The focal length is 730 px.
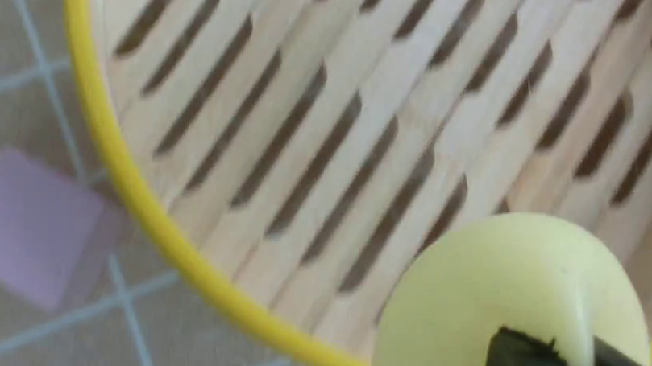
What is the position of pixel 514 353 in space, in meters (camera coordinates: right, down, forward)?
(0.027, 0.025, 0.108)

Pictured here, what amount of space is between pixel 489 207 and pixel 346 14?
3.07 inches

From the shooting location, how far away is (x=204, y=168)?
0.23 meters

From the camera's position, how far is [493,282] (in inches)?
4.22

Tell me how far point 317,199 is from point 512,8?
92 millimetres

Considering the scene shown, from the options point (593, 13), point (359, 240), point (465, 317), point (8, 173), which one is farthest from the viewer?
point (593, 13)

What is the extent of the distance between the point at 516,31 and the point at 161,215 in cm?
13.6

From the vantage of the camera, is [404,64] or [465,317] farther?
[404,64]

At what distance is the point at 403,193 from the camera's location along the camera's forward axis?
23.6cm

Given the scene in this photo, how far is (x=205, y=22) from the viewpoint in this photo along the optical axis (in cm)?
23.7

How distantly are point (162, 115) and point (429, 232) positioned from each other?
0.305ft

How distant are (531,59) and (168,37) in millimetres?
119

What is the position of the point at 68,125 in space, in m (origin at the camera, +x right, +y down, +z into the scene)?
(-0.089, -0.020, 0.246)

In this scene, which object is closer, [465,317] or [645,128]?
[465,317]

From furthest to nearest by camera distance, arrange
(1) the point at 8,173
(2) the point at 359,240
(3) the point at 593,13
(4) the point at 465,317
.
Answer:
(3) the point at 593,13, (2) the point at 359,240, (1) the point at 8,173, (4) the point at 465,317

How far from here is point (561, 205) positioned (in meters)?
0.24

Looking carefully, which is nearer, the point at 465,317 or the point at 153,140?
the point at 465,317

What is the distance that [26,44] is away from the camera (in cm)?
24.8

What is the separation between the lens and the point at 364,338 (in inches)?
8.68

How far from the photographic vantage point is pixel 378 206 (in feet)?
0.76

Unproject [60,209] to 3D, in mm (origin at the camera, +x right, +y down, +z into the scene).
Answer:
(-77, 8, 207)

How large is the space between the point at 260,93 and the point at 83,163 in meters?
0.07

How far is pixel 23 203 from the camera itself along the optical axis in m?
0.21
